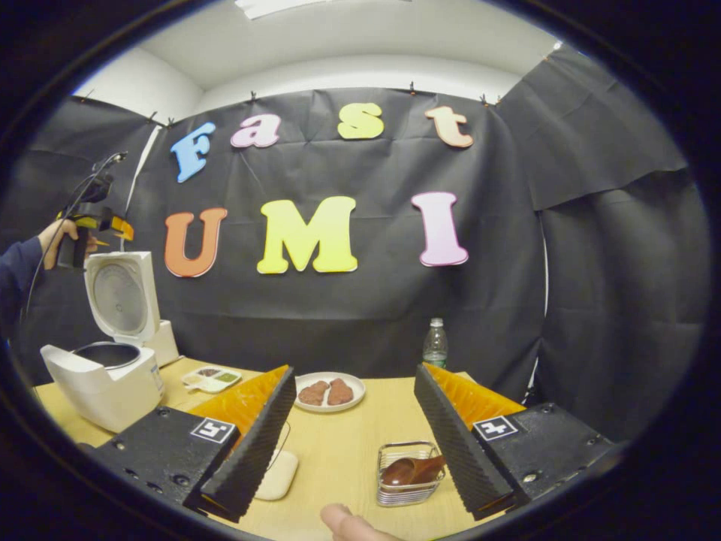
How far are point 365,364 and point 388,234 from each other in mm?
507

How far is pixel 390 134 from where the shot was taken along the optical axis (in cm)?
83.4

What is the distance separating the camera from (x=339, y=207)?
2.692ft

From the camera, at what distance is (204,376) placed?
53.7cm

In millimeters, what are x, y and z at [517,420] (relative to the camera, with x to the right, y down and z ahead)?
(65, 68, 63)

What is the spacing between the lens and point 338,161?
830 mm

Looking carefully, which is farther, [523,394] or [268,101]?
[268,101]

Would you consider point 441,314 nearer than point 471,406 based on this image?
No

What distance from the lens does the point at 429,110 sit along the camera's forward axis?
0.83m

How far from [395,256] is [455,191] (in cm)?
36.0

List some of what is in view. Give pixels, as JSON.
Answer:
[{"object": "open cooker", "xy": [104, 376]}, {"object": "holder", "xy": [410, 495]}]

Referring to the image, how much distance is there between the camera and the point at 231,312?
0.76m

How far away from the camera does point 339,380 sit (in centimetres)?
59.9

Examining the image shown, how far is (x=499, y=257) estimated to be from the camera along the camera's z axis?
769 mm

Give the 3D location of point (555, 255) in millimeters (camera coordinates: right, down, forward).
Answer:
(736, -68, 683)

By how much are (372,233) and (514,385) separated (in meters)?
0.92

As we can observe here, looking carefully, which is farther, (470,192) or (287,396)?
(470,192)

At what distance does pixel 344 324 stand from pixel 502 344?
1.954 ft
